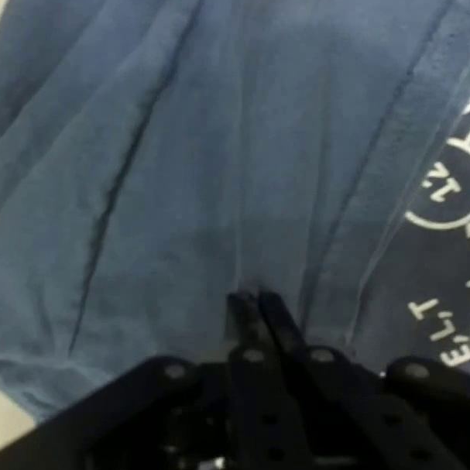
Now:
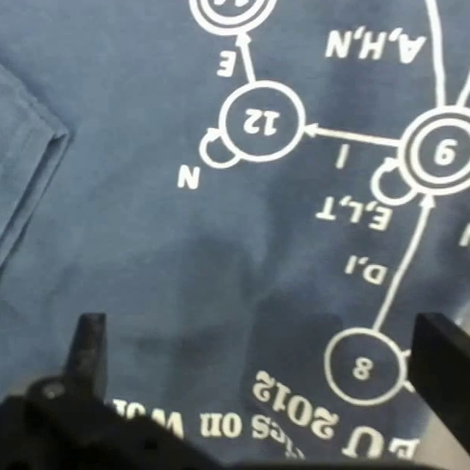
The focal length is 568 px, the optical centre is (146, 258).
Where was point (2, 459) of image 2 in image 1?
on the gripper
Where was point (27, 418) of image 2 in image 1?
on the gripper
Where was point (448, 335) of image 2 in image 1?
on the gripper
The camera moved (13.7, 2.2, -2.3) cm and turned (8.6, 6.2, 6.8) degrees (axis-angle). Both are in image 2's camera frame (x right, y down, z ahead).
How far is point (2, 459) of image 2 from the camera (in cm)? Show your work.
Same point in image 1: it moves with the camera, so can't triangulate
Estimated depth ≈ 11.2 cm
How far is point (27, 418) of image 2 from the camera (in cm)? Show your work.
Same point in image 1: it moves with the camera, so can't triangulate
Estimated depth ≈ 11.2 cm
